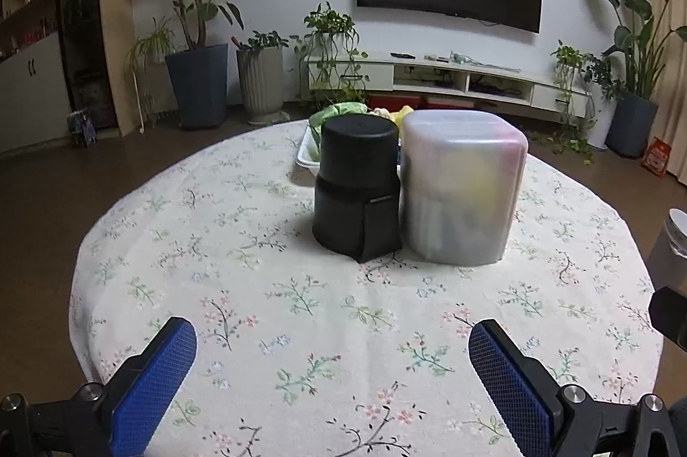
What gripper opening do I need for the black round container? Give it in millimeters. Tell me briefly.
Answer:
Best guess: 75 millimetres.
Estimate the physical length of the black round container from the picture. Give it in millimeters. Tell me briefly.
Answer:
I'd say 132 millimetres.
Depth check: which is nearer the camera, the frosted translucent bin or the white tray? Tell me briefly.
Answer:
Should be the frosted translucent bin.
How much distance separates the camera from the floral cloth? Give it in millimeters. Tell me briefly.
Answer:
227 millimetres, roughly.
